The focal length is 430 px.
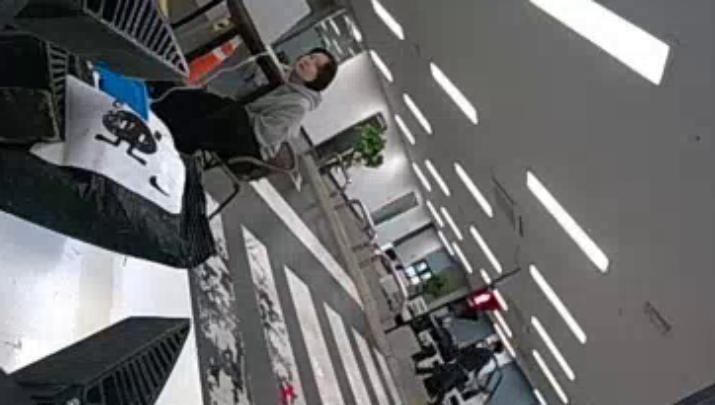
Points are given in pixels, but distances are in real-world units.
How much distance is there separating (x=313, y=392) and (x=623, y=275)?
292.2 centimetres

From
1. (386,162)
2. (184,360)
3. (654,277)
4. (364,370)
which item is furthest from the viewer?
(386,162)

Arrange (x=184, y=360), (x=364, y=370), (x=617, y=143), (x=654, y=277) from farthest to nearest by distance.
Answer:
(x=364, y=370) > (x=654, y=277) > (x=617, y=143) > (x=184, y=360)

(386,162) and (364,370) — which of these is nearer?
(364,370)

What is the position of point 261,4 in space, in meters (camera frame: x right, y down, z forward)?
(-0.430, -0.887, 1.891)

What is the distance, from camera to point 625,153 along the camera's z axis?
2989 millimetres

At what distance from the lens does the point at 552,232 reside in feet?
16.61

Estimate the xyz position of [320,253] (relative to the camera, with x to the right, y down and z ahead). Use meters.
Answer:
(-0.513, 0.716, 5.996)

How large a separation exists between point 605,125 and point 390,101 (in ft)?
15.74

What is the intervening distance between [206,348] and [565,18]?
9.513 feet

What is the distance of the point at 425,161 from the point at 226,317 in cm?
573.3

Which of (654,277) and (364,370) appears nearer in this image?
(654,277)

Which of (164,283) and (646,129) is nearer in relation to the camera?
(164,283)

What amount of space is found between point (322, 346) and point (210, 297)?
1.79 meters

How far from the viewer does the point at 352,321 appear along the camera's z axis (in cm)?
578.7

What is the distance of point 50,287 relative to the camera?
1.383 ft

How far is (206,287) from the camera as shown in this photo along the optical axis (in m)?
2.39

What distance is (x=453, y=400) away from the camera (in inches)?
352.80

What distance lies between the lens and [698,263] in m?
2.86

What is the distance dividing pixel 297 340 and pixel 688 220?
2786 mm

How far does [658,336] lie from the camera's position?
3861 millimetres

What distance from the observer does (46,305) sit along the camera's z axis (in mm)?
406

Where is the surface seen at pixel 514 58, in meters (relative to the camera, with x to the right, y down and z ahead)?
(1.384, -1.275, 3.796)
